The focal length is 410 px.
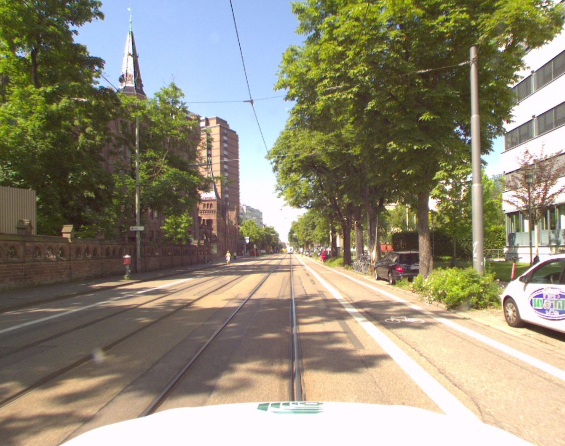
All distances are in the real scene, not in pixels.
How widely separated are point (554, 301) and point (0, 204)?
21.2 meters

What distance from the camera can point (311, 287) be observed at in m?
15.9

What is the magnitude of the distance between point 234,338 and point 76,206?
3161 cm

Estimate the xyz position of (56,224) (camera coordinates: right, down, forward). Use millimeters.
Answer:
(-12502, 144, 22706)

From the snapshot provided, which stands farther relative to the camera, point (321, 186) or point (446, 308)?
point (321, 186)

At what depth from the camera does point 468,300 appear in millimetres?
10265

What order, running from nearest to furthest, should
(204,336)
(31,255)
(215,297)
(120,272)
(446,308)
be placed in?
(204,336), (446,308), (215,297), (31,255), (120,272)

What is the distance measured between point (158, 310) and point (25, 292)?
843cm

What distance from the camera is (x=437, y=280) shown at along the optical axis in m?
11.3

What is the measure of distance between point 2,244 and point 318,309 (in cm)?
1287

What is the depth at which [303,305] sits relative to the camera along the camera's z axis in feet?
35.4

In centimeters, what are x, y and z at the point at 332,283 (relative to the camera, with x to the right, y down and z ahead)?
(221, 269, 1813)

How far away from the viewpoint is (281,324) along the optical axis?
8146 mm

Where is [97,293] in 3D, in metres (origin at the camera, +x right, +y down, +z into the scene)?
(-7.35, 2.80, 16.16)

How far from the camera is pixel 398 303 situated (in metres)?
11.0

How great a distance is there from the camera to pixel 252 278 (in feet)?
72.1

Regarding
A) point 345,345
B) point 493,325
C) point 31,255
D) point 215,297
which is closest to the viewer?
point 345,345

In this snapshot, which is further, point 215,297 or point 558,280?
point 215,297

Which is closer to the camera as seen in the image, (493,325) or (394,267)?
(493,325)

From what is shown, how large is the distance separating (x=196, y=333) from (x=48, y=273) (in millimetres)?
14189

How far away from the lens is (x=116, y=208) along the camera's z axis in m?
34.2

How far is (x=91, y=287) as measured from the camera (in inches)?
734

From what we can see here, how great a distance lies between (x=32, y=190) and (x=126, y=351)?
57.3ft
